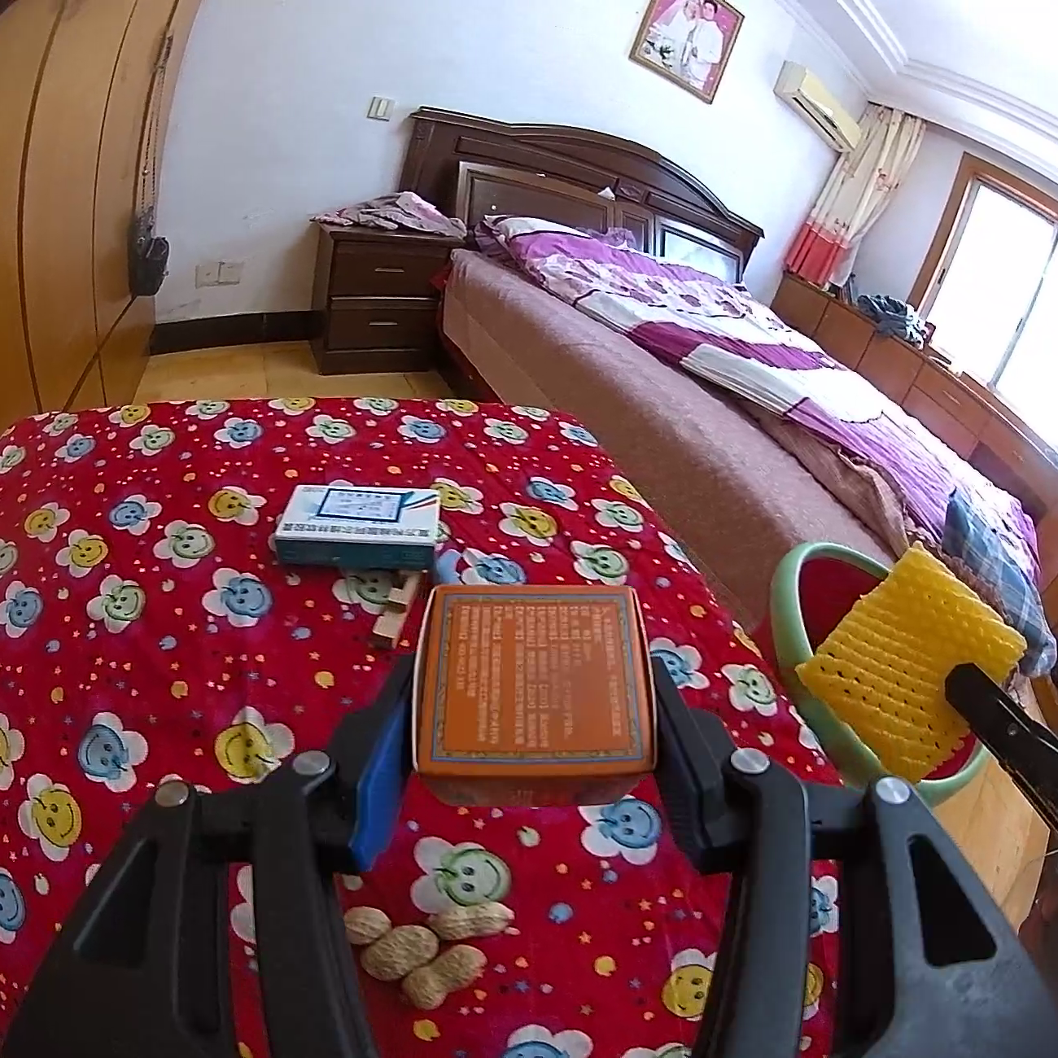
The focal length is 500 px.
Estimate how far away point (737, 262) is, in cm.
244.6
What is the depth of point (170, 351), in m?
1.42
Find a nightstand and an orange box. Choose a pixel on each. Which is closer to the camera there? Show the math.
Nightstand: at (372, 295), depth ≈ 144.5 cm
Orange box: at (535, 706), depth ≈ 9.4 cm
Compare the depths: 9.4 < 144.5
Closer: orange box
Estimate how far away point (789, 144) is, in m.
2.02
